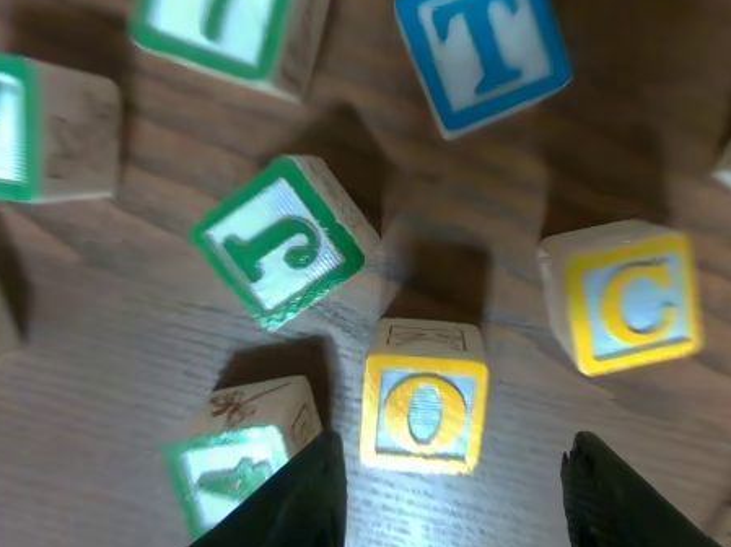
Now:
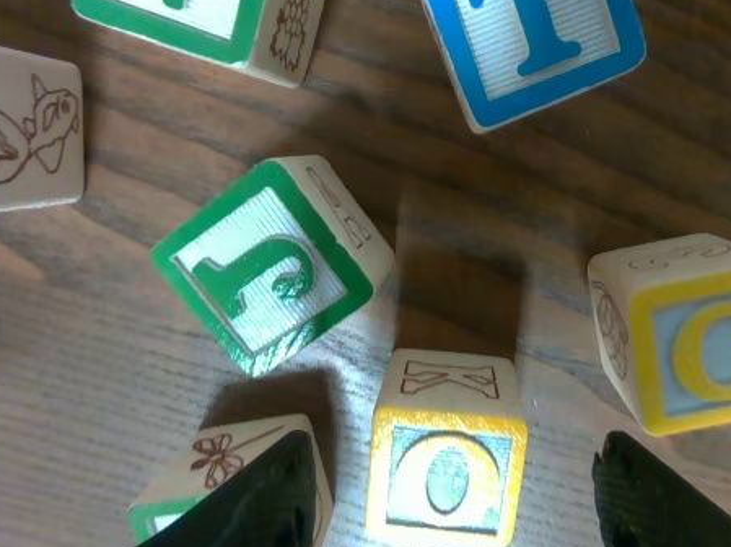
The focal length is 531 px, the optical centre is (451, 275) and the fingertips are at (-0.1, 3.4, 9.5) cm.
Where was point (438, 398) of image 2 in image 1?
[417, 349]
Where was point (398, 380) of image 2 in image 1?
[383, 337]
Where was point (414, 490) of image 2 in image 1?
[398, 424]
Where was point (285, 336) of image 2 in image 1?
[295, 297]
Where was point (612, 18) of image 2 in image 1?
[547, 50]
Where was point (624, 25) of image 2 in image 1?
[555, 55]
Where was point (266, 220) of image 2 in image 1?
[279, 204]
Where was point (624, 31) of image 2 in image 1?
[555, 60]
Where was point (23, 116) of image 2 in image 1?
[79, 124]
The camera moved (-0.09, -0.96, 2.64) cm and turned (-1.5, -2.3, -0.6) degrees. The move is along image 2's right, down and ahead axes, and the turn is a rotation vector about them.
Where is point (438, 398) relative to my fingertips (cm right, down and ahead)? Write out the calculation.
In image 1: (417, 349)
Lens distortion: small
With the camera's turn undone = (417, 349) rotated by (1.5, 2.3, 0.6) degrees = (438, 335)
Disparity in y = 335 - 398 = -63 px
Pixels from centre = 335 - 275 = 60 px
Depth = (focal length · move down - pixels from centre · move ahead) / disparity = (531 · (-0.96) - 60 · 2.64) / (-63) = (-509.76 - 158.4) / (-63) = -668.16 / (-63) = 10.6 cm
Right of the camera = (x - centre x) · depth / focal length = (438 - 451) · 10.6 / 531 = -0.3 cm
Down from the camera = (y - centre y) · depth / focal length = (398 - 275) · 10.6 / 531 = 2.5 cm
From the fingertips = (right, down, depth) - fingertips = (-0.3, 2.5, 10.6) - (-0.1, 3.4, 9.5) = (-0.2, -0.9, 1.1) cm
If I closed now, would that point be between the fingertips? maybe
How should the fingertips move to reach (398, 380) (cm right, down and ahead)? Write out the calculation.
In image 1: (383, 337)
Lens distortion: small
With the camera's turn undone = (383, 337) rotated by (1.5, 2.3, 0.6) degrees = (404, 322)
Disparity in y = 322 - 380 = -58 px
Pixels from centre = 322 - 275 = 47 px
Depth = (focal length · move down - pixels from centre · move ahead) / disparity = (531 · (-0.96) - 47 · 2.64) / (-58) = (-509.76 - 124.08) / (-58) = -633.84 / (-58) = 10.9 cm
Right of the camera = (x - centre x) · depth / focal length = (398 - 451) · 10.9 / 531 = -1.1 cm
Down from the camera = (y - centre y) · depth / focal length = (380 - 275) · 10.9 / 531 = 2.2 cm
From the fingertips = (right, down, depth) - fingertips = (-1.1, 2.2, 10.9) - (-0.1, 3.4, 9.5) = (-1.0, -1.2, 1.4) cm
If I closed now, would that point be between the fingertips? no
